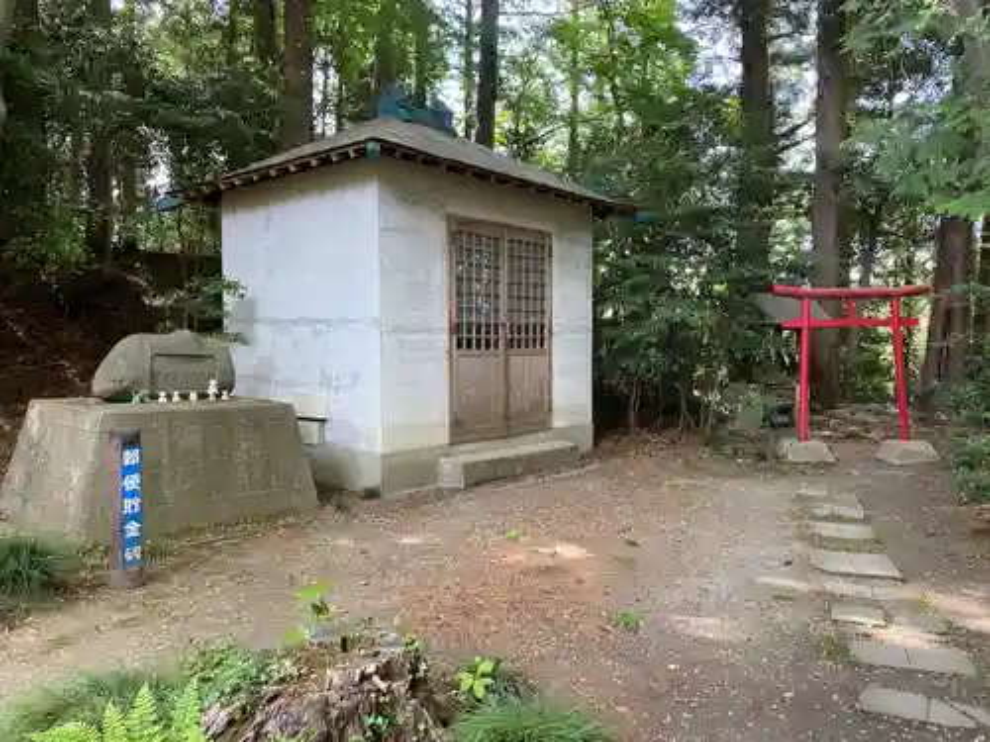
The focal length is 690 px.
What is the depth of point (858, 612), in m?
3.906
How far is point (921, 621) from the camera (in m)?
3.832
